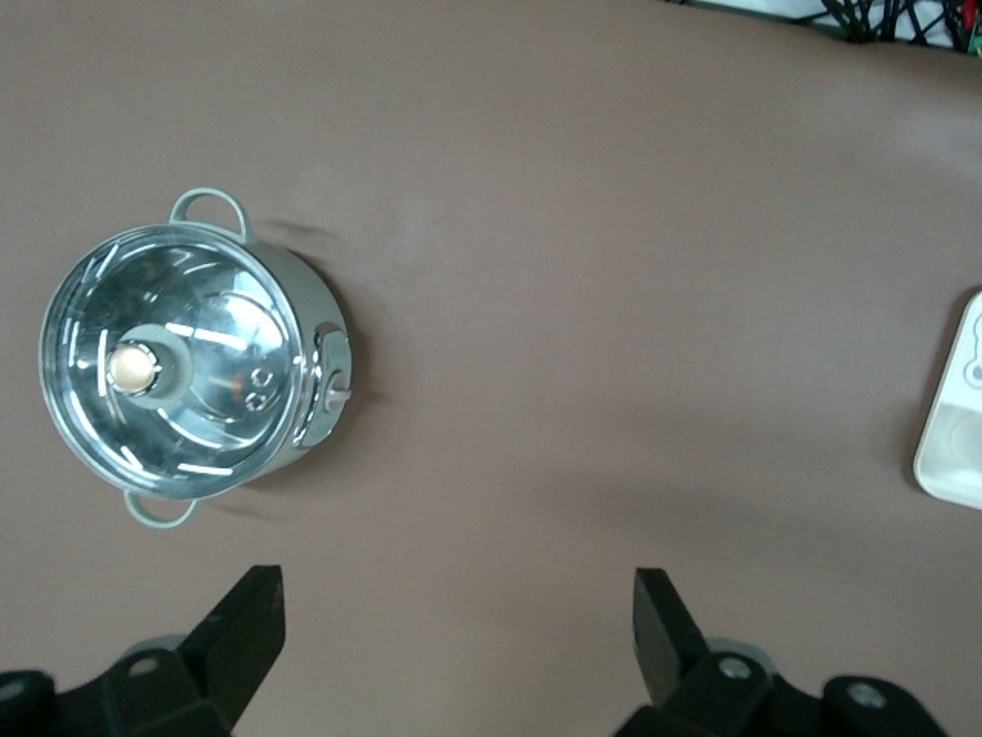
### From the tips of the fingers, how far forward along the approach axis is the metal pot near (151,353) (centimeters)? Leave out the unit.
30.4

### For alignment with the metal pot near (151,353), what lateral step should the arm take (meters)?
0.260 to the left

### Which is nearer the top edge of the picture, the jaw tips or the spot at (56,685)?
the jaw tips

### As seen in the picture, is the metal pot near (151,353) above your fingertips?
yes

